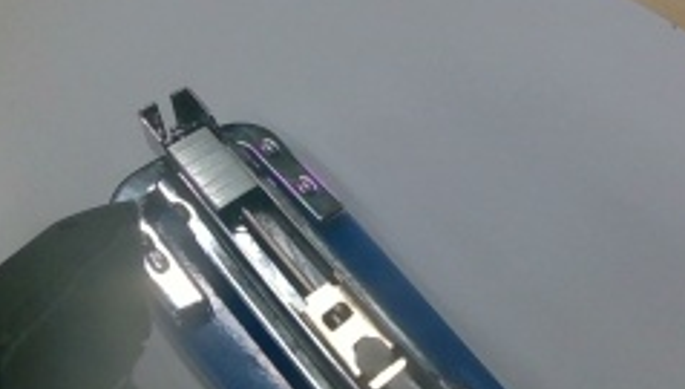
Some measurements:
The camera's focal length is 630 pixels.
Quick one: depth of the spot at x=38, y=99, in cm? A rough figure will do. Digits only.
22
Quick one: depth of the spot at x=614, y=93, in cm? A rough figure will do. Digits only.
22
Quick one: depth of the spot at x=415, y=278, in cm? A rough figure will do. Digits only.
18
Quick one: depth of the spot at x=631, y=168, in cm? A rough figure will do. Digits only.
20
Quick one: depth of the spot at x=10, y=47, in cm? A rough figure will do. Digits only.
23
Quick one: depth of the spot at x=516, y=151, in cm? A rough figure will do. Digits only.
20
